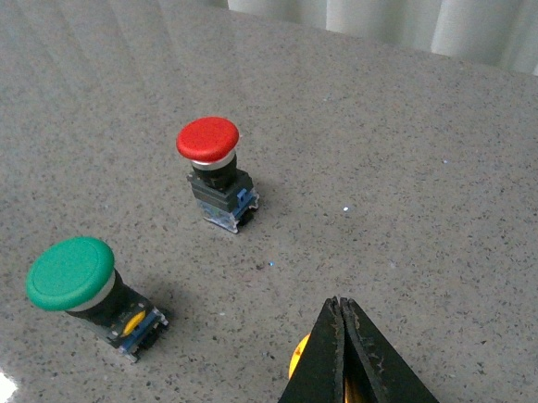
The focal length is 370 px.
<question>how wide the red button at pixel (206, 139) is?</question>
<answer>0.037 metres</answer>
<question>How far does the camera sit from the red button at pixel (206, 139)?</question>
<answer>0.220 metres</answer>
